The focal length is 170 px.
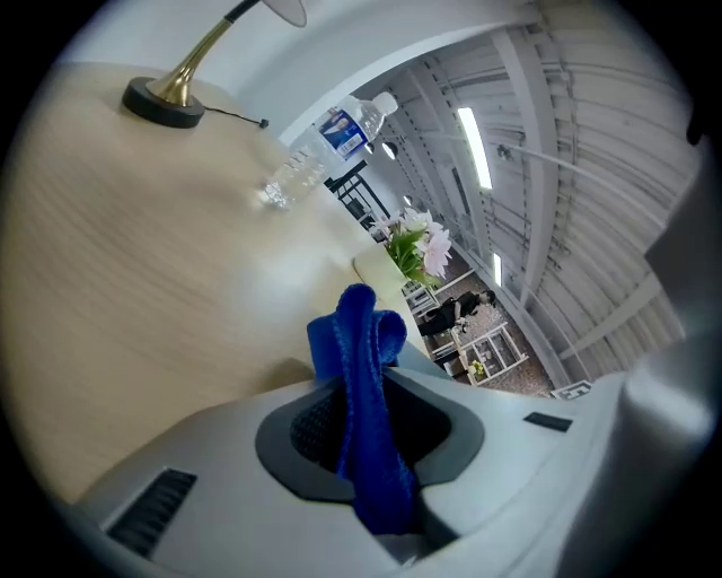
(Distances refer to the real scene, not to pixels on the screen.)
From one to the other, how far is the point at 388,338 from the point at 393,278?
25.9cm

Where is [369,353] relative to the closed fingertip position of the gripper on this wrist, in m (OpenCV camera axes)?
(-0.004, -0.016, -0.021)

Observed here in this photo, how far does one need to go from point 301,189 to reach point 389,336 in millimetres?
238

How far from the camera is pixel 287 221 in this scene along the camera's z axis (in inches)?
9.16

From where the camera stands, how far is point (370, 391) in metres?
0.081

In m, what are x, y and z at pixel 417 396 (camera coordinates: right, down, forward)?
(0.025, 0.050, 0.067)

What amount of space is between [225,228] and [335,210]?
1.419 ft

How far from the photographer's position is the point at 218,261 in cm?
11.1

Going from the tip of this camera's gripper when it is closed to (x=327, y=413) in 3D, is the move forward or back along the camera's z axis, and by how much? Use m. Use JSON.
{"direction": "back", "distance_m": 0.038}

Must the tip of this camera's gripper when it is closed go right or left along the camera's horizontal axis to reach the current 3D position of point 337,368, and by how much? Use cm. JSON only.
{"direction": "left", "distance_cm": 2.3}

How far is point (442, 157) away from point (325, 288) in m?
4.544

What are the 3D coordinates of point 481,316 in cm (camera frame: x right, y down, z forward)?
(313.9, 82.8, 394.3)

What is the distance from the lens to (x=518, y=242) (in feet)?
8.775

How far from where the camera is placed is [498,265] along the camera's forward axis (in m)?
3.195

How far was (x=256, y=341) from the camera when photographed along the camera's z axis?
108 millimetres

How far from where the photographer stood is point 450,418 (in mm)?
49

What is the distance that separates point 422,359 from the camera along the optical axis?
0.535ft

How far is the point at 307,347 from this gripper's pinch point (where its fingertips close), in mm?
68

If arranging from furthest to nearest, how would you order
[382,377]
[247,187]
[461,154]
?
[461,154] > [247,187] > [382,377]

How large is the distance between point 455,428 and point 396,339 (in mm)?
65

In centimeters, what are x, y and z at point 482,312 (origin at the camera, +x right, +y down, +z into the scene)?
(320.0, 71.5, 398.2)

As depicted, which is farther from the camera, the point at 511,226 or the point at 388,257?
the point at 511,226

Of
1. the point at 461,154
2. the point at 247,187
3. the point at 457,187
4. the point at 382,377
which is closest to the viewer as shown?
the point at 382,377

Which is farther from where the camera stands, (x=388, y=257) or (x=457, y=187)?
(x=457, y=187)

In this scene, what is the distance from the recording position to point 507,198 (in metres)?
2.307

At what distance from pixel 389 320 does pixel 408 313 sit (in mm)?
499

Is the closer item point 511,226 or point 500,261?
point 511,226
